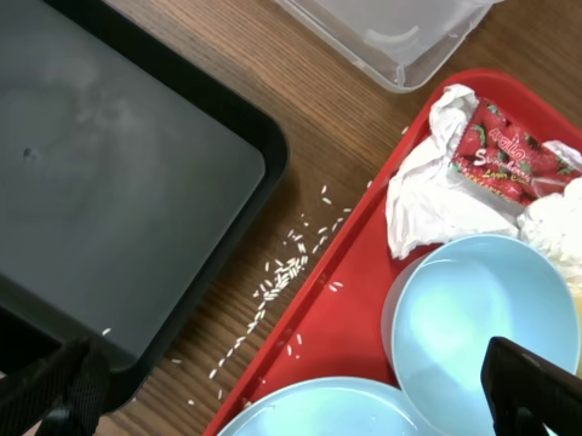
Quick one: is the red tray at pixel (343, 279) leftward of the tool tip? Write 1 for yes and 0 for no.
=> 0
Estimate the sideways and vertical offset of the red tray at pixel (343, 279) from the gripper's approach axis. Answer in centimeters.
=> 3.3 right, 7.9 down
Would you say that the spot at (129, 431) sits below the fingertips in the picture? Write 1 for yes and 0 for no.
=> 1
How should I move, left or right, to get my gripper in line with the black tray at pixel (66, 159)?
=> left
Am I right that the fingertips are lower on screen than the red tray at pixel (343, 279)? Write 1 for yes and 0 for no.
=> 1
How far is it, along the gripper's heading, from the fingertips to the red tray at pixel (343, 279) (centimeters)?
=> 14.6
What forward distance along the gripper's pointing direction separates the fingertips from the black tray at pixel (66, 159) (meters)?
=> 0.160
